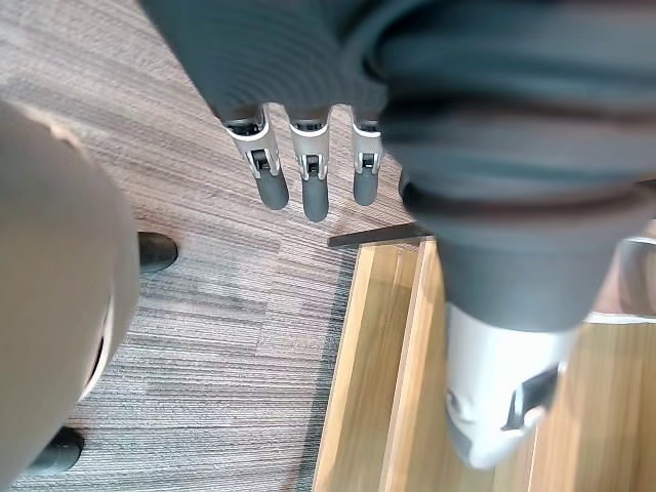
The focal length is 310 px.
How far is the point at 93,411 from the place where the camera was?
18.38 inches

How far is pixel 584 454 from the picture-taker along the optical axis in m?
0.282

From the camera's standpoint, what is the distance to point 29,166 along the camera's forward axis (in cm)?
12.1

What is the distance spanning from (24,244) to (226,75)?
0.340 ft

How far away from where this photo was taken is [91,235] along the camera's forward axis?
152 millimetres

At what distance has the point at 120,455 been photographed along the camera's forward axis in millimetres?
482

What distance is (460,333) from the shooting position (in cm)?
7.5

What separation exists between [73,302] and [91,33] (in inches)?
21.25

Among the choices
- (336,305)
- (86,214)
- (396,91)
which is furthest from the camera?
(336,305)

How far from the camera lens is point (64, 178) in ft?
0.460

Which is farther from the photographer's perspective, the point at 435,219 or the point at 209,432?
the point at 209,432

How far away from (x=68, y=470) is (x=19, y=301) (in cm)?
53.5

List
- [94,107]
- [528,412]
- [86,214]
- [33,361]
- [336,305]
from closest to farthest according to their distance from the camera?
[528,412] < [33,361] < [86,214] < [94,107] < [336,305]

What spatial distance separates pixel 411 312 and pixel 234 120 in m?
0.365

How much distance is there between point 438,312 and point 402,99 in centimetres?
38.3

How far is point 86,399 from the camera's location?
1.520ft

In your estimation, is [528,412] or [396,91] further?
[528,412]

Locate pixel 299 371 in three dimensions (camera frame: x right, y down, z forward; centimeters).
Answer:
(-7.3, 23.9, 62.7)

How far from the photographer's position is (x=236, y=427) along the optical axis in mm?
569

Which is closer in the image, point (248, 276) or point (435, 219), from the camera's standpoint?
point (435, 219)

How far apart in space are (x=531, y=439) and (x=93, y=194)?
14.37 inches

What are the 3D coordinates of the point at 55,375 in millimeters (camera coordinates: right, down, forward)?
(-121, 53, 133)

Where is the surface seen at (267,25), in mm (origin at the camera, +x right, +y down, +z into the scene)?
(-13, -43, 58)
